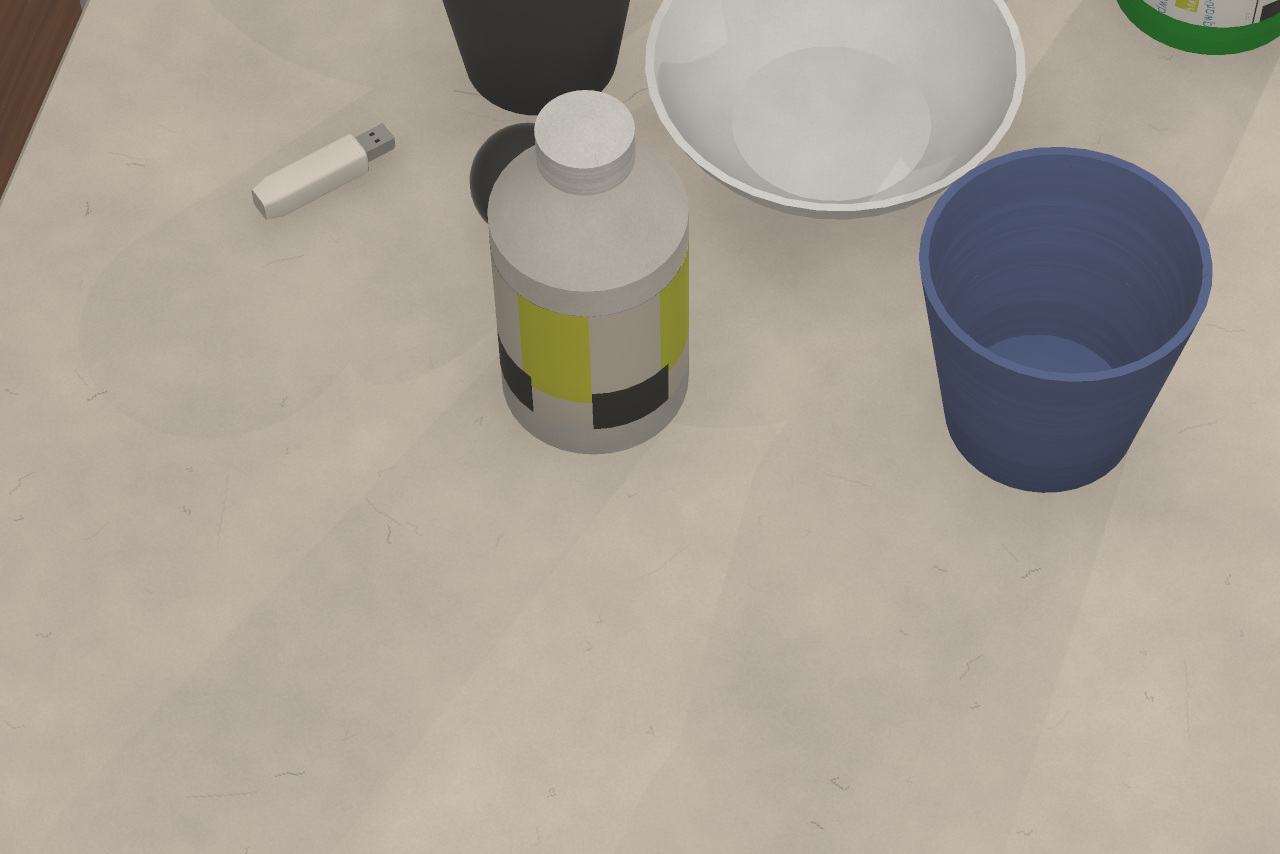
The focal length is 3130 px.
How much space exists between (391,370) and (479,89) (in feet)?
0.40

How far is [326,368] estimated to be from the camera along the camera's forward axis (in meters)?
1.04

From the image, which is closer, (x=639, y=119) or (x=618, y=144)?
(x=618, y=144)

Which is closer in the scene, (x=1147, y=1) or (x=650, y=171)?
(x=650, y=171)

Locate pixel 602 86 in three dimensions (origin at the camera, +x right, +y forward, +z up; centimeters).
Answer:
(-1.3, 110.6, 12.0)

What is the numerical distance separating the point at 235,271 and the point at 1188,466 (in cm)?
32.6

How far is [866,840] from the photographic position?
94.5cm

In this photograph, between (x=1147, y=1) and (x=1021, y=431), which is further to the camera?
(x=1147, y=1)

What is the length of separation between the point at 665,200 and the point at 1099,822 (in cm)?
23.0

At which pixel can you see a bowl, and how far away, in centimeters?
(835, 96), 110.1 centimeters

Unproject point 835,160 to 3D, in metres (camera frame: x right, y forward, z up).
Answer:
(0.068, 1.085, 0.092)

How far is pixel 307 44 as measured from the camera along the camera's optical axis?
112.3 cm

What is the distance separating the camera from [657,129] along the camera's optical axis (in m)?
1.10

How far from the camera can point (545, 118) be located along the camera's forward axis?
93.5 cm

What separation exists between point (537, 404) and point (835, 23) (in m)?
0.20

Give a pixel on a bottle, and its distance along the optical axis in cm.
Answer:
[591, 280], 94.7 cm

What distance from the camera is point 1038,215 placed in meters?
1.00

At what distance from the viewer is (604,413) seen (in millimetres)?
1004

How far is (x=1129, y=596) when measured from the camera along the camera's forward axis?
0.99 meters
